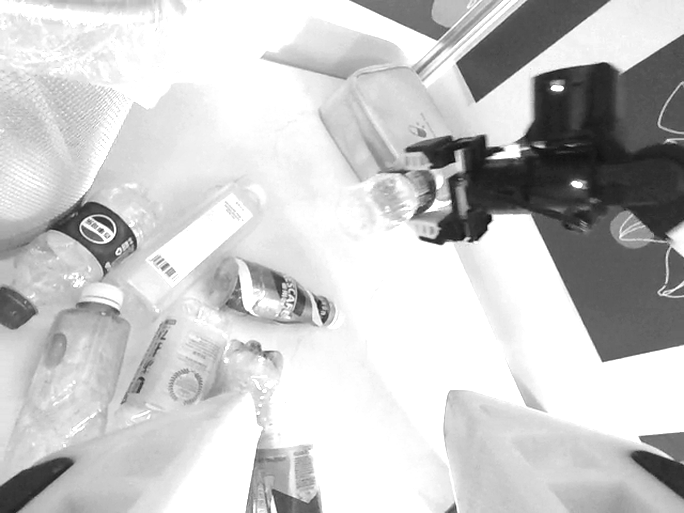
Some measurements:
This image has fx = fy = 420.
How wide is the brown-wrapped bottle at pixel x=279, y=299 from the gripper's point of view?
Approx. 5.0 cm.
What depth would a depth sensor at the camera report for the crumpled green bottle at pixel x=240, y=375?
Approx. 37.8 cm.
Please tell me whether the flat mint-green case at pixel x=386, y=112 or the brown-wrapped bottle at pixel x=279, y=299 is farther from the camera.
The flat mint-green case.
